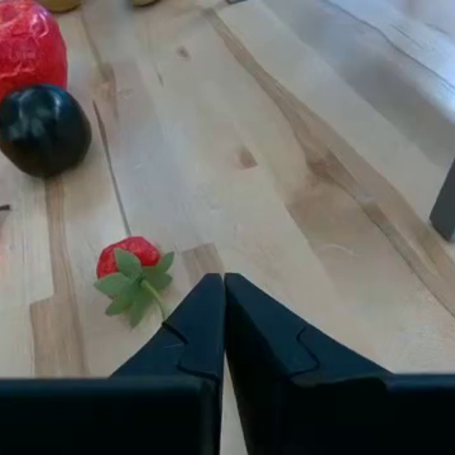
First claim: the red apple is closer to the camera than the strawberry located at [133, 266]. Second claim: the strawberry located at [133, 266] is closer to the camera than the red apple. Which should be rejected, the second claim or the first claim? The first claim
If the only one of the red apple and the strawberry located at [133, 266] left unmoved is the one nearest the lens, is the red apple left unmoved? No
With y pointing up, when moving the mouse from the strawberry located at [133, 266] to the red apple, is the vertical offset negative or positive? Positive
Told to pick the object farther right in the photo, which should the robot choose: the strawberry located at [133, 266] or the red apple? The strawberry
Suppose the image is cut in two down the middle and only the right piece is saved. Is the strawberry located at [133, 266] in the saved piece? No
